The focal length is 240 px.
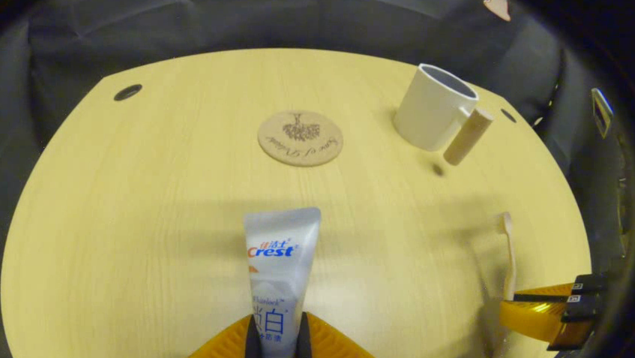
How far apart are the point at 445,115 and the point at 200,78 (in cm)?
38.2

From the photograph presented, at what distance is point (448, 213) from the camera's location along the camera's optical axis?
25.1 centimetres

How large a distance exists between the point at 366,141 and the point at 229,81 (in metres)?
0.245

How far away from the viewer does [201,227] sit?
190mm

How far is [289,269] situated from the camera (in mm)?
95

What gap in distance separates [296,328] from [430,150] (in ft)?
1.000

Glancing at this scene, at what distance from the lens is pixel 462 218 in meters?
0.251

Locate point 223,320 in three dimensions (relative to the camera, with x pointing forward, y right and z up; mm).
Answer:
(144, -70, -122)

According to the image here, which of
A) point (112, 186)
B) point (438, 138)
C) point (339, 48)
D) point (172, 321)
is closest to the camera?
point (172, 321)

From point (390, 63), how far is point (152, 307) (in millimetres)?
679

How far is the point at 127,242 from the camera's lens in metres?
0.165

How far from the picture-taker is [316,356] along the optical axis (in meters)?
0.075

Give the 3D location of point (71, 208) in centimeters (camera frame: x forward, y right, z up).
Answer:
(17.0, -28.6, -2.2)

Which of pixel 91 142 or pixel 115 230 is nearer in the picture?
pixel 115 230

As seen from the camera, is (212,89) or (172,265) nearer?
(172,265)

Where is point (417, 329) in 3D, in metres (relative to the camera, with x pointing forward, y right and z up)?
(0.164, 0.100, -0.145)

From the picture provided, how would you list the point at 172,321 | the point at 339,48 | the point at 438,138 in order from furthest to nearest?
the point at 339,48, the point at 438,138, the point at 172,321

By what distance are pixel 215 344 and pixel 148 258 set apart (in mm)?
134

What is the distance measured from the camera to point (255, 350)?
7.7cm

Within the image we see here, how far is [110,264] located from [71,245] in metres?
0.072

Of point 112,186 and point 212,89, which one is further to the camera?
point 212,89

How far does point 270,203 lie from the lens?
0.218m

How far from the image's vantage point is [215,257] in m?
0.176
